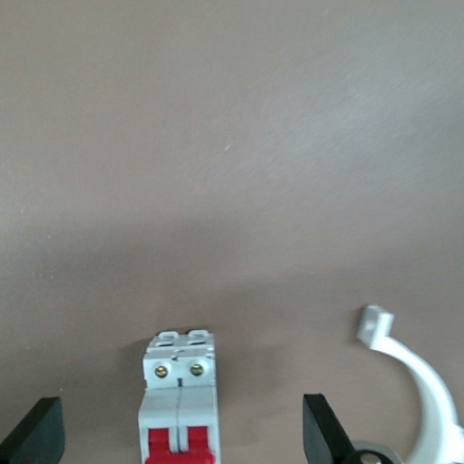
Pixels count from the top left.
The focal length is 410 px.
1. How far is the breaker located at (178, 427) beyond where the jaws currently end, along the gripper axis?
Approx. 0.017 metres.
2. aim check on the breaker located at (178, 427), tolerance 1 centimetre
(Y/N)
N.
